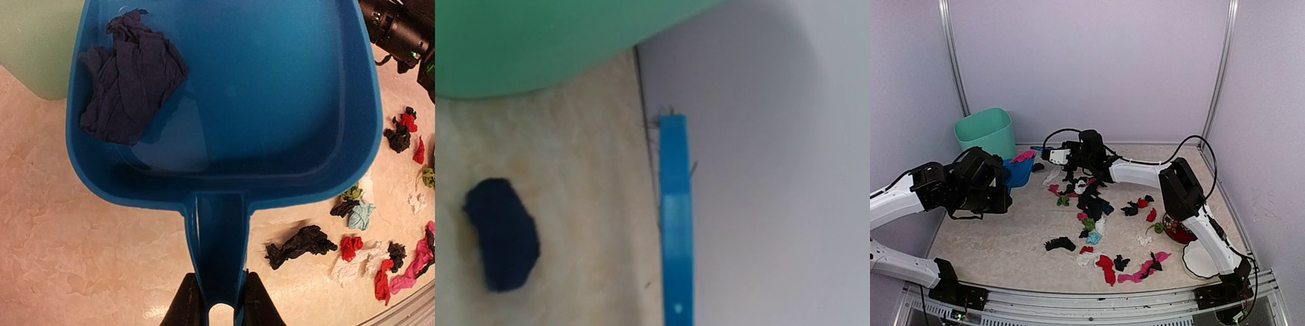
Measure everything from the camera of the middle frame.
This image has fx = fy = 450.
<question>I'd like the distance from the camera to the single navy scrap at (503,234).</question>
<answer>22.5 cm</answer>
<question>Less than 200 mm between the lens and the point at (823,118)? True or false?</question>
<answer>false</answer>
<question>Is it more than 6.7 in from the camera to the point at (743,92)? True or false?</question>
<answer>true</answer>
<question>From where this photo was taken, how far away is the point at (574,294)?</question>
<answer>27.4 cm</answer>
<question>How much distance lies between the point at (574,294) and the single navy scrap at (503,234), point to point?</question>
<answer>7.2 cm</answer>
